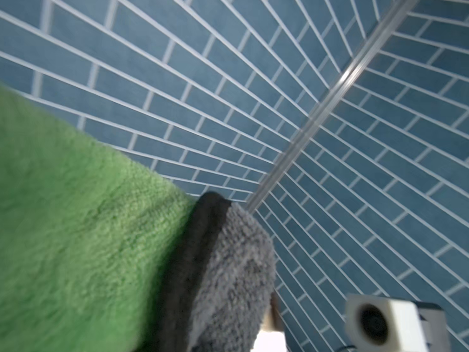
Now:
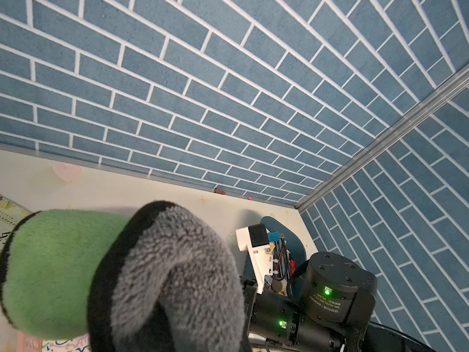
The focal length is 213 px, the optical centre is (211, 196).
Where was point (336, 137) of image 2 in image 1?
[253, 143]
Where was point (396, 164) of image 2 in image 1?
[314, 163]
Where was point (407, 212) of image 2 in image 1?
[333, 209]
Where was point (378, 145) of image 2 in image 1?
[293, 148]
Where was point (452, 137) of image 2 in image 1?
[353, 130]
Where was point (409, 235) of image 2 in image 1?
[340, 231]
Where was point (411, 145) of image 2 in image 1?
[322, 143]
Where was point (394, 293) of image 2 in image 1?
[340, 295]
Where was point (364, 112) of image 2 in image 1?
[273, 115]
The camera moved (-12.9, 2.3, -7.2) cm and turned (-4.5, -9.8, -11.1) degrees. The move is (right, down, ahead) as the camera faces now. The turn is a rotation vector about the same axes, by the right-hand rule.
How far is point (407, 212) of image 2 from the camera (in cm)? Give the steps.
In image 1: (333, 209)
Lens distortion: small
With the camera's turn undone = (333, 209) rotated by (4.5, 9.8, 11.1) degrees = (382, 223)
Shift in x = 382 − 407 = -25 px
Pixels from centre = 382 − 211 = 171 px
Depth = (focal length × move right − pixels from centre × move ahead) ÷ shift = (213 × (-12.9) − 171 × (-7.2)) ÷ (-25) = (-2747.7 − (-1231.2)) ÷ (-25) = -1516.5 ÷ (-25) = 60.7 cm
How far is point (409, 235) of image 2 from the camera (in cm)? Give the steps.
In image 1: (340, 231)
Lens distortion: small
With the camera's turn undone = (340, 231) rotated by (4.5, 9.8, 11.1) degrees = (384, 248)
Shift in x = 384 − 409 = -25 px
Pixels from centre = 384 − 211 = 173 px
Depth = (focal length × move right − pixels from centre × move ahead) ÷ shift = (213 × (-12.9) − 173 × (-7.2)) ÷ (-25) = (-2747.7 − (-1245.6)) ÷ (-25) = -1502.1 ÷ (-25) = 60.1 cm
